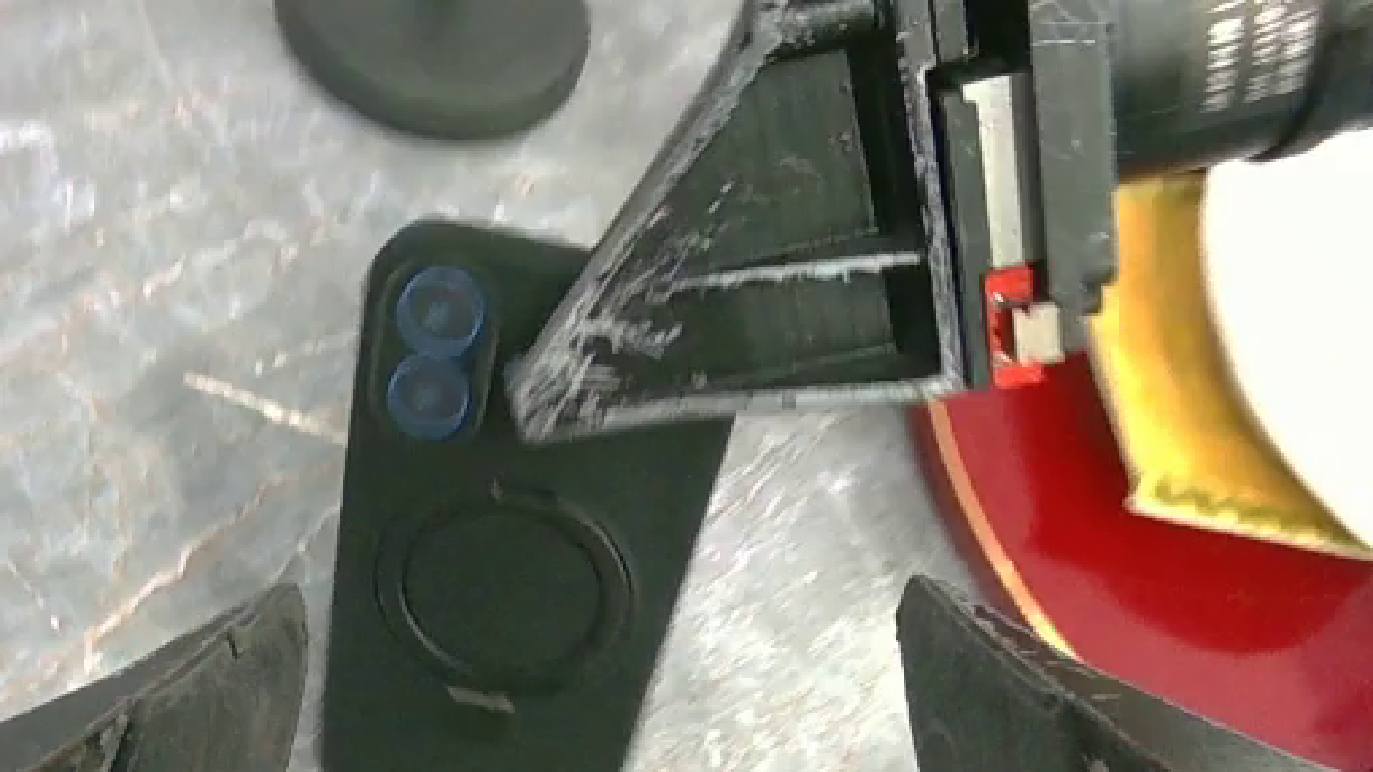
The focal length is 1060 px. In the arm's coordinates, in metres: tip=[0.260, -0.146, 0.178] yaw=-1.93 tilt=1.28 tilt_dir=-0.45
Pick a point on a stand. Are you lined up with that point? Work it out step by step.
Stand: at (449, 31)
Spot straight below the gripper: (484, 724)
Offset right in the picture ≈ -0.016 m
Offset up in the picture ≈ 0.240 m
Picture right, in the arm's axes = (cos(yaw), sin(yaw)) = (cos(-1.93), sin(-1.93)) = (-0.352, -0.936)
Picture up, in the arm's axes = (-sin(yaw), cos(yaw)) = (0.936, -0.352)
Move = offset right × picture right + offset up × picture up = -0.016 × (-0.352, -0.936) + 0.240 × (0.936, -0.352) = (0.230, -0.070) m
New position = tip + move = (0.260, -0.146) + (0.230, -0.070) = (0.490, -0.216) m
Length of the move = √(0.230² + (-0.070)²) = 0.240 m
Lined up (within 0.02 m)? 0.240 ≥ 0.02, so no
